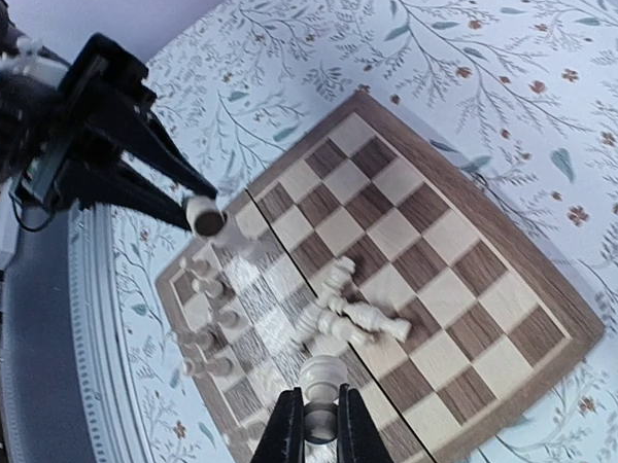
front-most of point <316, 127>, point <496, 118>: Point <496, 118>.
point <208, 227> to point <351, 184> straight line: 0.140 m.
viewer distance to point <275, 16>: 0.446 m.
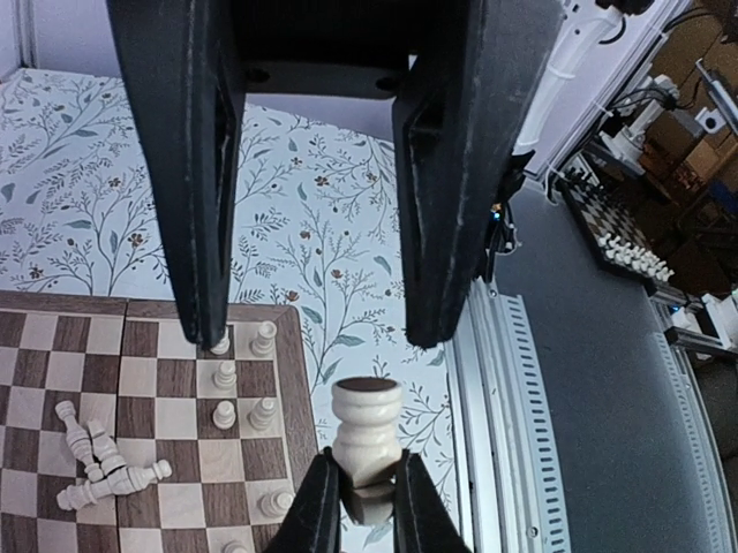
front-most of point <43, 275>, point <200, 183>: Point <200, 183>.
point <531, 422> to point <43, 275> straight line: 0.497 m.
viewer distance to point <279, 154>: 0.485 m.
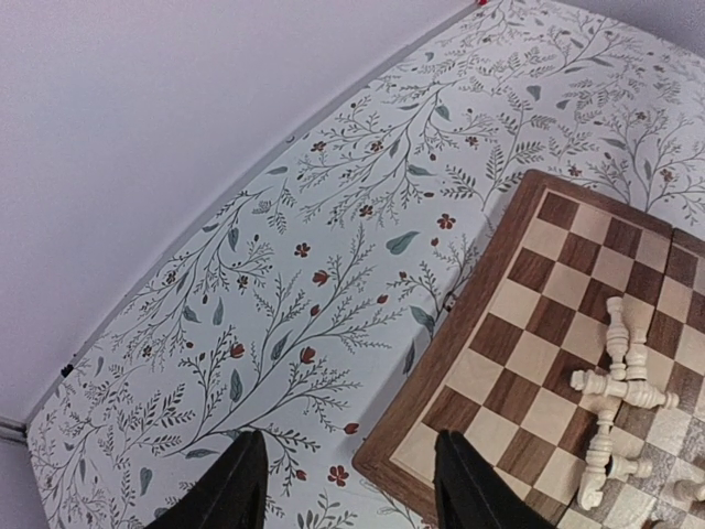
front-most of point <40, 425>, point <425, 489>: Point <425, 489>.
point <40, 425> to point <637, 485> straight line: 0.670 m.
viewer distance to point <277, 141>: 0.486 m.
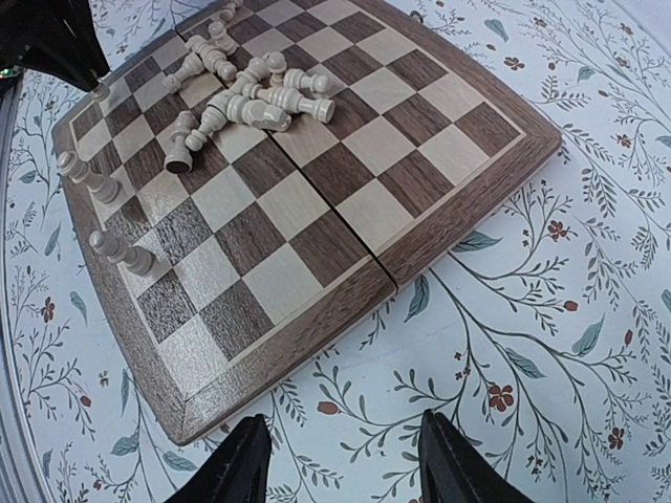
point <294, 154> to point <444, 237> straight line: 0.093 m.
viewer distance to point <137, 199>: 0.199 m.
